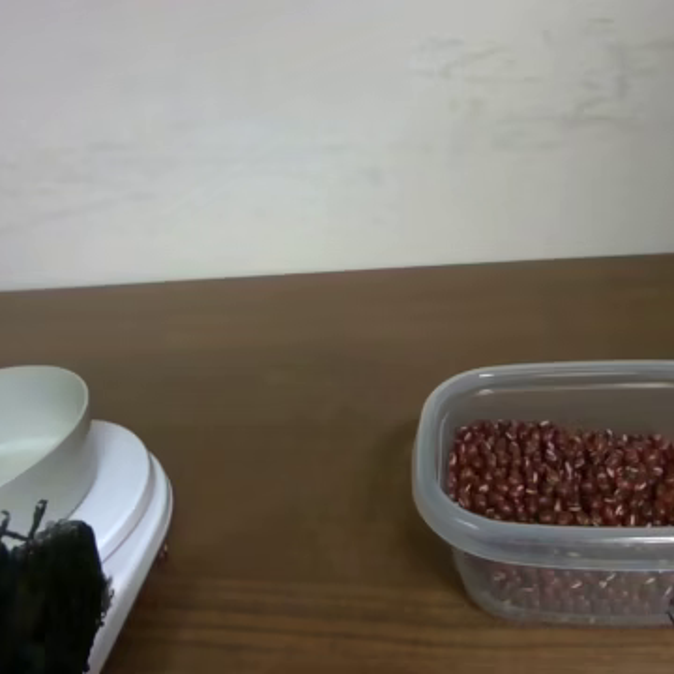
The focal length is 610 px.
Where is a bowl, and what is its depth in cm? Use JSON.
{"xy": [547, 573], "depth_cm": 23.9}
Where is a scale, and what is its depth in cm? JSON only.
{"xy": [124, 508], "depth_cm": 30.5}
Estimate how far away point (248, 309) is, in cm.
58.3
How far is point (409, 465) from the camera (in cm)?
37.0
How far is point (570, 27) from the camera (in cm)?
51.8
